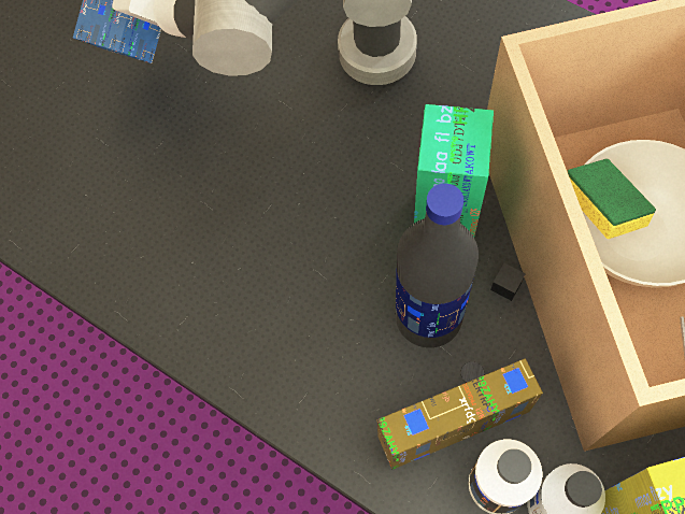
Quick one: depth of the sponge near <610, 199>? Roughly is fine.
=> About 0.91 metres.
What's the distance from my viewpoint to the coin near <471, 371>? Roughly is fine.
=> Approximately 0.96 metres.
In this image, which is closer: the spot at pixel <380, 39> or the spot at pixel <607, 9>?
=> It's the spot at pixel <380, 39>.
Tell me the distance from the camera to the spot at pixel <641, 166>. Roughly is fine.
=> Roughly 1.01 metres.
